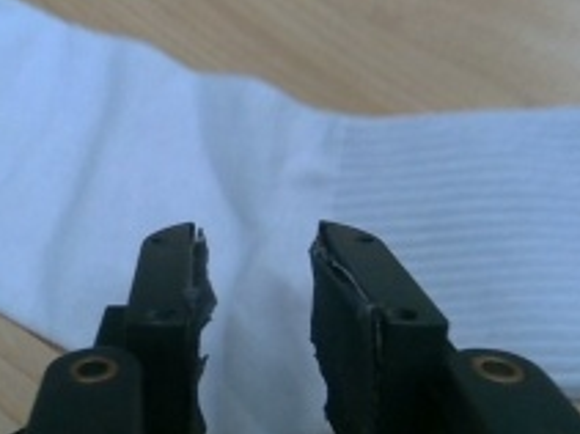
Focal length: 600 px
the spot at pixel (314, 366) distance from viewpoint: 13.2 cm
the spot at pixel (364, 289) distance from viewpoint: 8.1 cm
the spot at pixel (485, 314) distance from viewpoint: 14.0 cm
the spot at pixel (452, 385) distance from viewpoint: 7.2 cm
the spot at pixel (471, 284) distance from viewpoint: 14.3 cm
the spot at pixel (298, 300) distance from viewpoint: 13.8 cm
